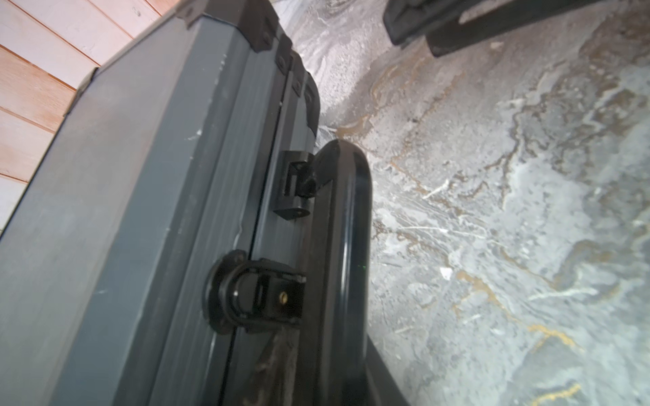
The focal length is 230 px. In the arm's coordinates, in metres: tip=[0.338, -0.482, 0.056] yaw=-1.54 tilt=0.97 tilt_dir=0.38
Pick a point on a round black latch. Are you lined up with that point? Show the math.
Round black latch: pixel (253, 295)
Going straight down, the gripper lands at: (352, 330)
Error right in the picture ≈ -0.019 m
Error up in the picture ≈ 0.015 m
Picture right, in the arm's axes = (cos(yaw), sin(yaw)) = (cos(-1.54), sin(-1.54)) = (0.031, -1.000)
Picture up, in the arm's axes = (-sin(yaw), cos(yaw)) = (1.000, 0.031)
Move = error right × picture right + error up × picture up = -0.019 × (0.031, -1.000) + 0.015 × (1.000, 0.031) = (0.014, 0.019) m
Target = tip + move = (0.338, -0.482) + (0.014, 0.019) = (0.352, -0.463) m
Length of the move = √(0.014² + 0.019²) = 0.024 m
Lined up (within 0.02 m)? 0.024 ≥ 0.02, so no
